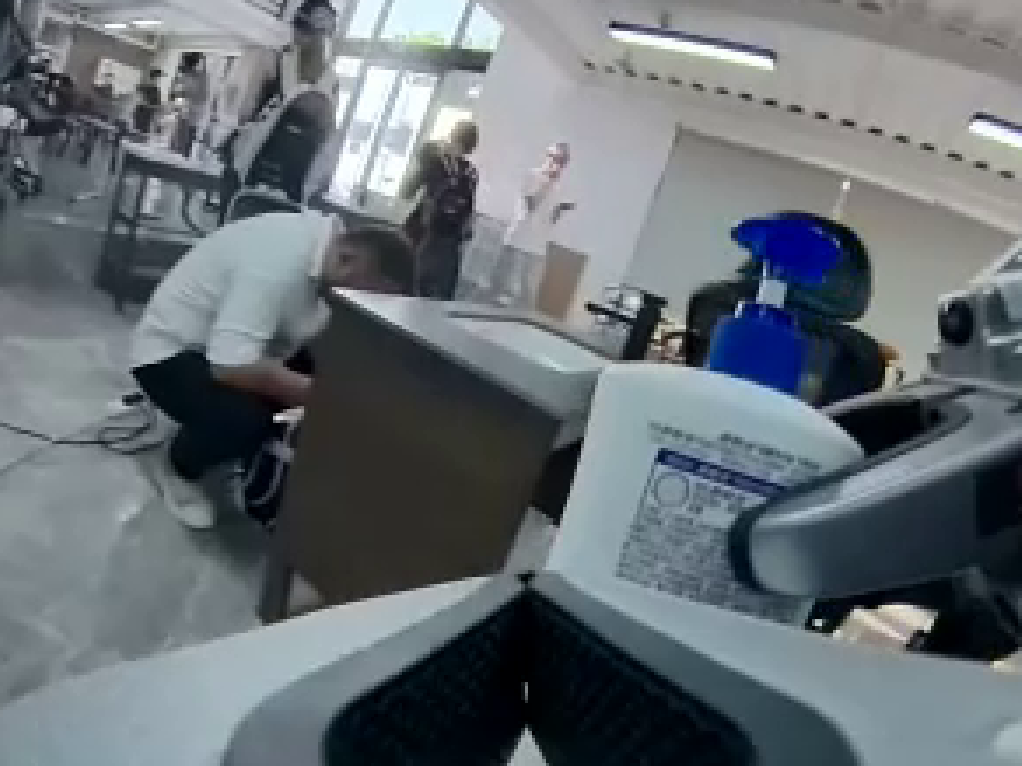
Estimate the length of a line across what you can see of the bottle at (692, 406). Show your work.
Physical size ≈ 8.0 cm
Edge pixels: (601, 381), (857, 453)
Apparent size = √((857 − 601)² + (453 − 381)²) = 266 px
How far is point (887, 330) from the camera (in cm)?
415.3
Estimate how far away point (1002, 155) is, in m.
3.241
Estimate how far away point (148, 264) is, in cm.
235.6
